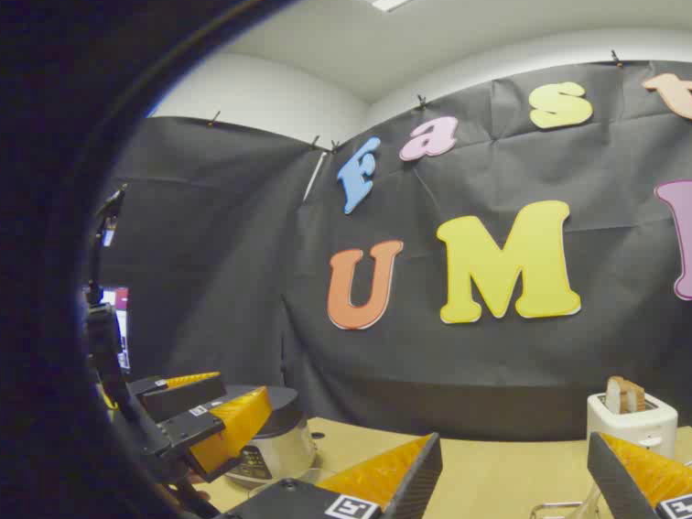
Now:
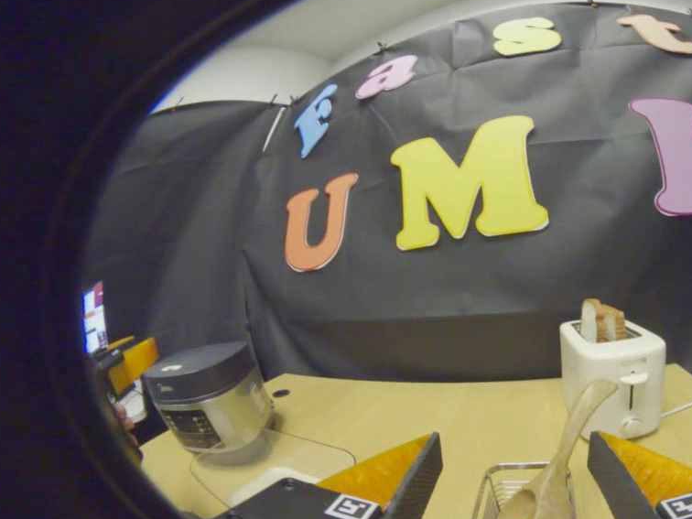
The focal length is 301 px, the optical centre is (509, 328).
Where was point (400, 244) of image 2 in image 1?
[444, 318]
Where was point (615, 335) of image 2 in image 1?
[636, 407]
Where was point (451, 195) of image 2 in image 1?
[493, 276]
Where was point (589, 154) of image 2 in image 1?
[618, 241]
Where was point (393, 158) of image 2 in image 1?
[438, 233]
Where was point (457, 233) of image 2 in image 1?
[498, 313]
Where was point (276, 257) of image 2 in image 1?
[319, 311]
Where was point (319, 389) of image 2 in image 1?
[356, 436]
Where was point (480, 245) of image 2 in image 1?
[518, 325]
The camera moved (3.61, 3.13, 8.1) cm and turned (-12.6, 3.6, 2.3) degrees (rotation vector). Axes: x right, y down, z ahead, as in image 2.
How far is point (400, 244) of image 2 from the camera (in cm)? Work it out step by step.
In image 1: (444, 318)
Lens distortion: too large to triangulate
Depth by eye ≈ 65.7 cm
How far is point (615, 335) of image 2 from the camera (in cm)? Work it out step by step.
In image 1: (636, 407)
Lens distortion: too large to triangulate
Depth by eye ≈ 44.3 cm
